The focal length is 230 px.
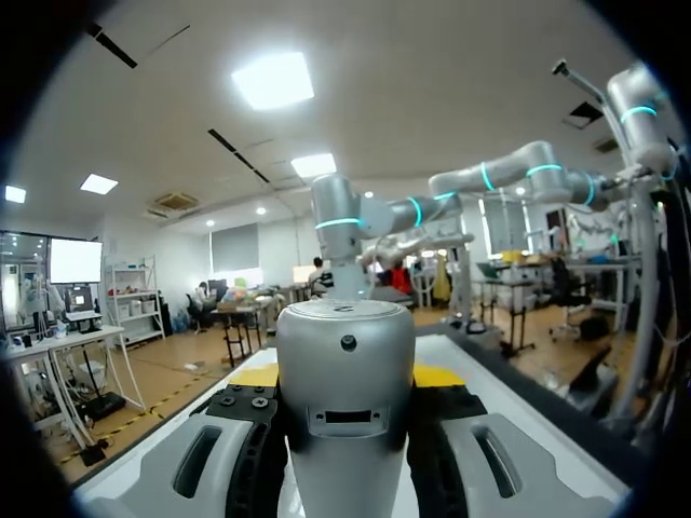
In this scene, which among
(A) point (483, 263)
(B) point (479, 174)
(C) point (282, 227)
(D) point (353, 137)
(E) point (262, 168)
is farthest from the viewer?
(C) point (282, 227)

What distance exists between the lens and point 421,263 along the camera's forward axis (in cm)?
461.4

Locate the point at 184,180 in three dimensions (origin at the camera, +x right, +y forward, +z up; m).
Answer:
(-2.532, 2.614, 1.310)

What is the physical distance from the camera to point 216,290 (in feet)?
14.79

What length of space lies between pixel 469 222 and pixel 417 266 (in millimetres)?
1591

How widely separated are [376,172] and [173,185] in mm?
3404

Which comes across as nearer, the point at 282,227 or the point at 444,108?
the point at 444,108

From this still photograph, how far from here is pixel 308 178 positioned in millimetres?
3703

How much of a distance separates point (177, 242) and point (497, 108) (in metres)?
6.39

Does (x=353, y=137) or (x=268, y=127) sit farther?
(x=353, y=137)

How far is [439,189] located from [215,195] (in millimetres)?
4075

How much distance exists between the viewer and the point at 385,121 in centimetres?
224.9

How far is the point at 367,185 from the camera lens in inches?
159.72

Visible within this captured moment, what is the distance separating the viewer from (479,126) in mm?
2208

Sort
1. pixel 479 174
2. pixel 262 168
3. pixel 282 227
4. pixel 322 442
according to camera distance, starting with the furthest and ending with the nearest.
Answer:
pixel 282 227
pixel 262 168
pixel 479 174
pixel 322 442

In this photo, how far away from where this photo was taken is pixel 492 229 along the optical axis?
4203 millimetres

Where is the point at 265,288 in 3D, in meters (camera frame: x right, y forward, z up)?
(-1.848, 4.680, -0.469)

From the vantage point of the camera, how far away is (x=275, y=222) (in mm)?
4840

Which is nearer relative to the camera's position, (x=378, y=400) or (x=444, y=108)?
(x=378, y=400)

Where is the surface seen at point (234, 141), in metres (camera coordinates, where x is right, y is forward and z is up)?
(-1.370, 2.156, 1.477)

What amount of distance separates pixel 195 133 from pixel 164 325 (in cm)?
394.6

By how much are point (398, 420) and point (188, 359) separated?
3.44 metres

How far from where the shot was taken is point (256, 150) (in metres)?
2.47
